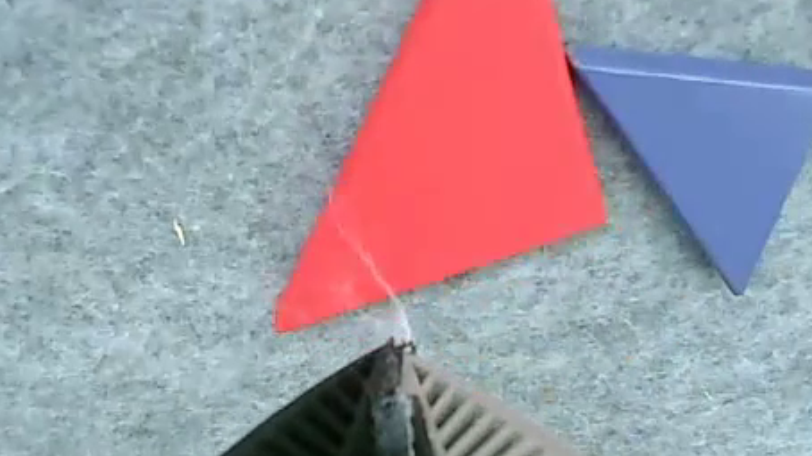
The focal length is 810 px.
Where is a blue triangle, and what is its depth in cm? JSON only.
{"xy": [712, 145], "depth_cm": 14.4}
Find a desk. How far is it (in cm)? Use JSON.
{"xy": [52, 92], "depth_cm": 13.6}
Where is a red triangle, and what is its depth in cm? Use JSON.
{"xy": [462, 145], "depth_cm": 14.0}
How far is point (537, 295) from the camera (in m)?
0.173
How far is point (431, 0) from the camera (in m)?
0.126
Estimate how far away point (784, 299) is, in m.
0.180
